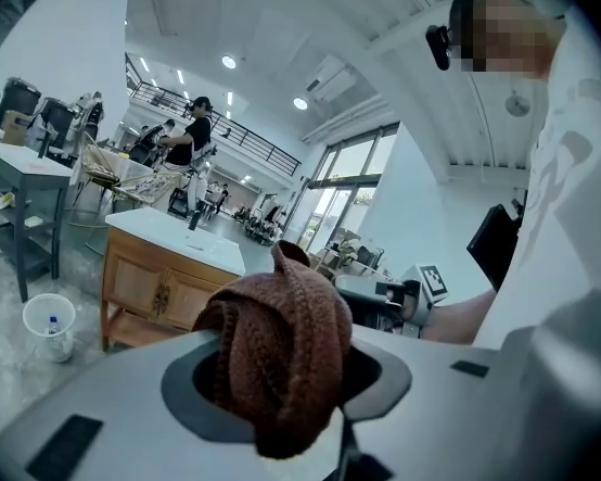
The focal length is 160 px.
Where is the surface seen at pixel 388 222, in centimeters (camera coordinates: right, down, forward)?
(142.6, -29.4, 249.6)

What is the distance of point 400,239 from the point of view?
87.26 inches

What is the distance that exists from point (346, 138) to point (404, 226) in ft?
13.43

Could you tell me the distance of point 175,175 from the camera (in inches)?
34.60

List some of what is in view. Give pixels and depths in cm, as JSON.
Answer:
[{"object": "cloth", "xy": [281, 346], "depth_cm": 6.5}]

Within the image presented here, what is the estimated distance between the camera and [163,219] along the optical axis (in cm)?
69.1

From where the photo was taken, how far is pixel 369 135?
13.315ft

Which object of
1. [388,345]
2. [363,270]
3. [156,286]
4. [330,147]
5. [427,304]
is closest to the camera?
[388,345]

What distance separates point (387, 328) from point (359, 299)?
7.4 cm

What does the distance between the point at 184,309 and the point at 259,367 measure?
74.4 centimetres

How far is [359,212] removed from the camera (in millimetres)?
3511

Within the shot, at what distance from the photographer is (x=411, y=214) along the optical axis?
219.8 cm

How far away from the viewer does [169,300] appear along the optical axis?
0.54 meters

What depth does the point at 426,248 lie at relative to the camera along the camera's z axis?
186.0 centimetres

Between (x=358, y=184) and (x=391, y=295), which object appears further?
(x=358, y=184)

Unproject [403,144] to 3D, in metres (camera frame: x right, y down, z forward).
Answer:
(2.020, -1.835, 2.683)

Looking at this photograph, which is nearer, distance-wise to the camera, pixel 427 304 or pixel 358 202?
pixel 427 304
